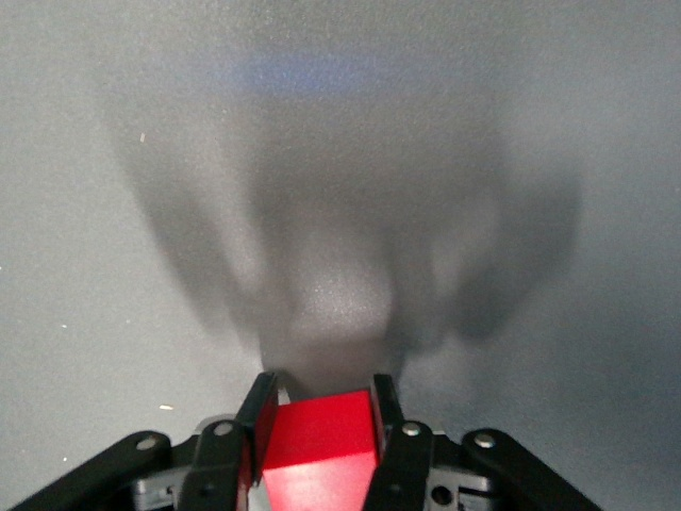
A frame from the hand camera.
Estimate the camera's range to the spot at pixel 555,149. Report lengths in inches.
4.9in
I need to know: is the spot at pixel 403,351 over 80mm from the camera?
yep
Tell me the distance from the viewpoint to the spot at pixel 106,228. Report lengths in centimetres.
13.3cm
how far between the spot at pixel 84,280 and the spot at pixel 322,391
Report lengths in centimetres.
9.4cm
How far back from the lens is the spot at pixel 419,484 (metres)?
0.087m
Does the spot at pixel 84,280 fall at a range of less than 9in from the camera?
yep
